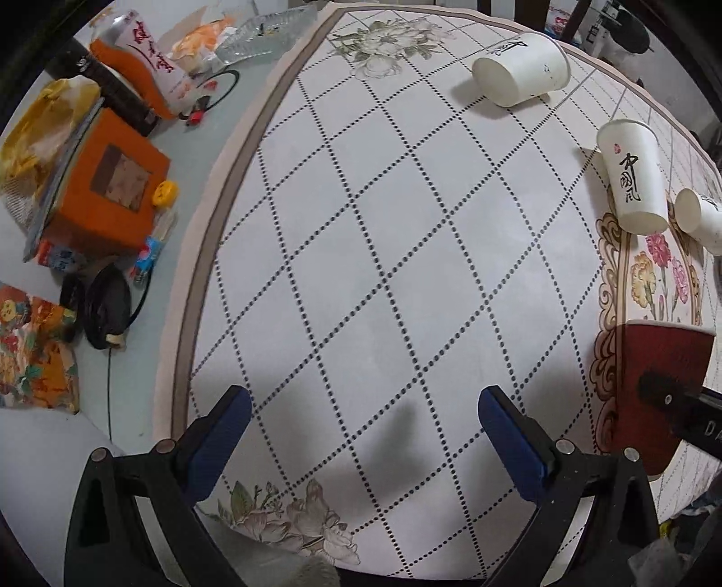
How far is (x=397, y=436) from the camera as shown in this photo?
0.533ft

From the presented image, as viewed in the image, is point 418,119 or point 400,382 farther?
point 418,119

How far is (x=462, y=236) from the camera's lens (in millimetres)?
174

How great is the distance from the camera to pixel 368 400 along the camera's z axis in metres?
0.168

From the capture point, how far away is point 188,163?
22.4 centimetres

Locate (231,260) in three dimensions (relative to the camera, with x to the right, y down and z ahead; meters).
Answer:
(-0.101, -0.035, 0.193)

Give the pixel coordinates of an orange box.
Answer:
(104,190)

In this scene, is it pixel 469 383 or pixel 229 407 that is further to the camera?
pixel 469 383

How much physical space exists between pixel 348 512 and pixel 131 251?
0.300 meters

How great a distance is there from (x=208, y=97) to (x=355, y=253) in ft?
0.982

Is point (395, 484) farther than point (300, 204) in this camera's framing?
No

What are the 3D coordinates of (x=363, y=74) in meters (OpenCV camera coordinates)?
(0.000, -0.233, 0.207)

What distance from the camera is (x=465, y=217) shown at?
176mm

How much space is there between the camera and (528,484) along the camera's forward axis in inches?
2.43

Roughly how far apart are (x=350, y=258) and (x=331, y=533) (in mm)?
204

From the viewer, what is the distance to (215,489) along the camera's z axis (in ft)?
0.559

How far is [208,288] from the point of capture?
0.632 feet

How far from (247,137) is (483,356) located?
0.271 meters
